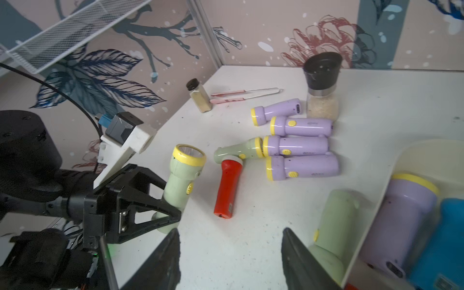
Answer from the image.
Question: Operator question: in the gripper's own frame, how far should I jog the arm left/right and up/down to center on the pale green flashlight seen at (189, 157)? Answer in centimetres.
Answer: Aligning the claw with the pale green flashlight seen at (189, 157) in the gripper frame takes 5.4 centimetres left and 2.0 centimetres down.

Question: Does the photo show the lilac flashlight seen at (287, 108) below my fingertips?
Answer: No.

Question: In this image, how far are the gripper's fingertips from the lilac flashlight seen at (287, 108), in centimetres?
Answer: Around 35.5 centimetres to the lilac flashlight seen at (287, 108).

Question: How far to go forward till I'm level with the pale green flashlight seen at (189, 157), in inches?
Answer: About 4.5 inches, forward only.

